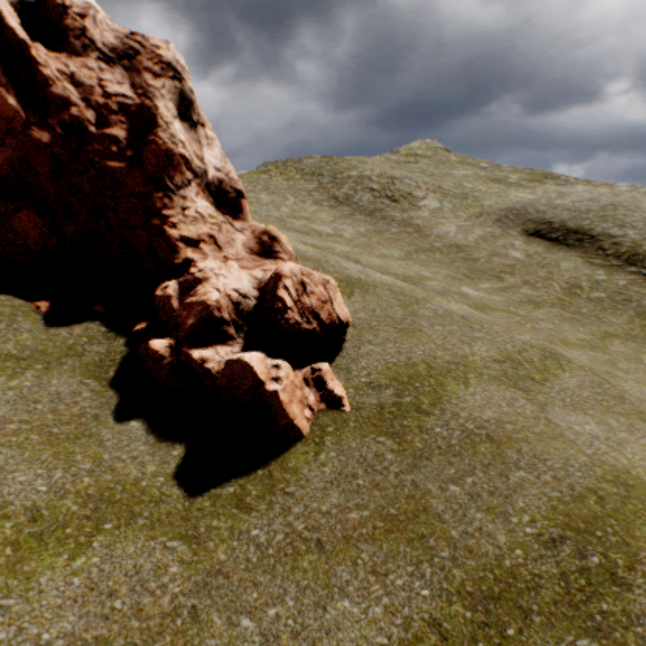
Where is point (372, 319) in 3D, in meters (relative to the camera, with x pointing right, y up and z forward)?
(0.95, 0.02, 9.54)

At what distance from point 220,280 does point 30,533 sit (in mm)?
4300

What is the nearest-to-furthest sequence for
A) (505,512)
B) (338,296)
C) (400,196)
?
(505,512)
(338,296)
(400,196)

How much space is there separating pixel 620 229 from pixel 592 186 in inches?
934

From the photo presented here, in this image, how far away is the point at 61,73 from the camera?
953 cm

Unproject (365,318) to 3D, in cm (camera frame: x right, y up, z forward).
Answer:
(80, 4, 951)

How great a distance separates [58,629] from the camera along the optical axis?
13.7ft

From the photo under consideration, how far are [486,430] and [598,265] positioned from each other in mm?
20449

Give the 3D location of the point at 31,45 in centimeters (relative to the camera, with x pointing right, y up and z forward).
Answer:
(-483, 454, 884)

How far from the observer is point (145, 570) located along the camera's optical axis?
15.9ft

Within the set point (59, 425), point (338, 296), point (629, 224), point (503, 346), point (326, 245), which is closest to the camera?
point (59, 425)

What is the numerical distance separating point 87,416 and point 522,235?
85.0ft

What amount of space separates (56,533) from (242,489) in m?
2.01

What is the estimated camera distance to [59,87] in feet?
30.0

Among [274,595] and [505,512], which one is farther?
[505,512]

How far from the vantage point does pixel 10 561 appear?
15.1ft

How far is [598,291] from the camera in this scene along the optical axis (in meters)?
21.9

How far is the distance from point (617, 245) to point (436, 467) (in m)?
23.5

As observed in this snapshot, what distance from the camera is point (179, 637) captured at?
4.36 meters

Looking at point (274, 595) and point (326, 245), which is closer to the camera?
point (274, 595)

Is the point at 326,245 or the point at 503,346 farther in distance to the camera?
the point at 326,245

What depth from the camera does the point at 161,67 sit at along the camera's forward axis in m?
10.5

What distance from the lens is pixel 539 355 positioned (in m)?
10.2
